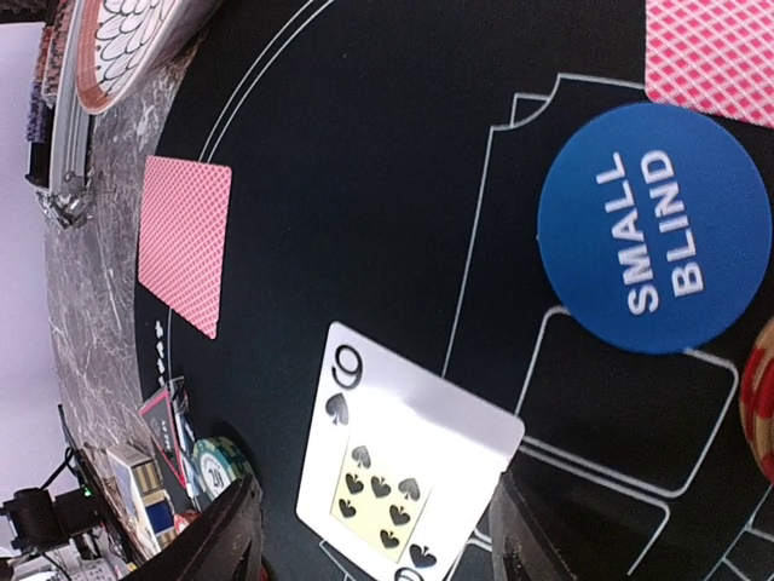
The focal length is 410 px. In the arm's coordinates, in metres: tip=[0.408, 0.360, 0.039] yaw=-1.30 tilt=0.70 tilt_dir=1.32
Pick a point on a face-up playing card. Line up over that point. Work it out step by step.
Face-up playing card: at (409, 453)
Going straight down, the gripper lands at: (419, 467)
Offset right in the picture ~ -0.003 m
Offset up in the picture ~ 0.004 m
Picture right, in the arm's axes = (cos(yaw), sin(yaw)) = (cos(-1.30), sin(-1.30)) = (0.267, -0.964)
Picture up, in the arm's axes = (-sin(yaw), cos(yaw)) = (0.964, 0.267)
Move = offset right * picture right + offset up * picture up = -0.003 * (0.267, -0.964) + 0.004 * (0.964, 0.267) = (0.003, 0.004) m
Target = tip + move = (0.408, 0.360) + (0.003, 0.004) = (0.411, 0.364) m
Length of the move = sqrt(0.003**2 + 0.004**2) = 0.005 m
Lined up before the move (within 0.02 m)? 0.005 < 0.02, so yes
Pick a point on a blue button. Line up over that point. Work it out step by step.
Blue button: at (654, 217)
Going straight down, the gripper lands at: (419, 467)
Offset right in the picture ~ 0.055 m
Offset up in the picture ~ 0.069 m
Picture right, in the arm's axes = (cos(yaw), sin(yaw)) = (cos(-1.30), sin(-1.30)) = (0.267, -0.964)
Picture up, in the arm's axes = (-sin(yaw), cos(yaw)) = (0.964, 0.267)
Move = offset right * picture right + offset up * picture up = 0.055 * (0.267, -0.964) + 0.069 * (0.964, 0.267) = (0.081, -0.035) m
Target = tip + move = (0.408, 0.360) + (0.081, -0.035) = (0.489, 0.325) m
Length of the move = sqrt(0.081**2 + (-0.035)**2) = 0.088 m
Lined up before the move (within 0.02 m)? 0.088 >= 0.02, so no
